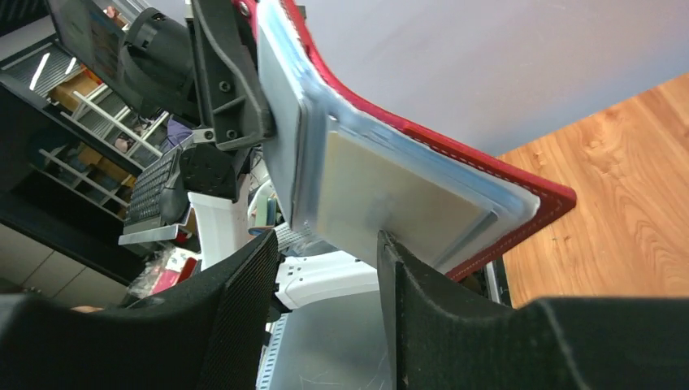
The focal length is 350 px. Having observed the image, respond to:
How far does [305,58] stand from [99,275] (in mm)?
4216

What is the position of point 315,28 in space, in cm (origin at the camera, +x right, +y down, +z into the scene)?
(-4.3, -27.3, 58.0)

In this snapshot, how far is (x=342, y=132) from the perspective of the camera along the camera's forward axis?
114mm

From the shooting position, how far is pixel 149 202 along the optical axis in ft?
2.160

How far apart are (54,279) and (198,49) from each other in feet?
14.360

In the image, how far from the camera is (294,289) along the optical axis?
48.4cm

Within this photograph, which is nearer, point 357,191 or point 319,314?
point 357,191

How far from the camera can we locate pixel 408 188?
0.386 ft

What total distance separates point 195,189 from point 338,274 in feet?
0.690

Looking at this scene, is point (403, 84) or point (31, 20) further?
point (31, 20)

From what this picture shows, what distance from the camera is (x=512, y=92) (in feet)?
1.957

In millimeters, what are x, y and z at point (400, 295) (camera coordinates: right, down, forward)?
(16, 27, 92)

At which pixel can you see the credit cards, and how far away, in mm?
(399, 203), 126 mm

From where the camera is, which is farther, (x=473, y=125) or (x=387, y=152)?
(x=473, y=125)

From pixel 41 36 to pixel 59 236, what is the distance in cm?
212.1

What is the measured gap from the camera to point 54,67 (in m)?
3.666

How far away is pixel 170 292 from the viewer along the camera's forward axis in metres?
0.081

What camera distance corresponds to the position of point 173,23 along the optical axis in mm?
287
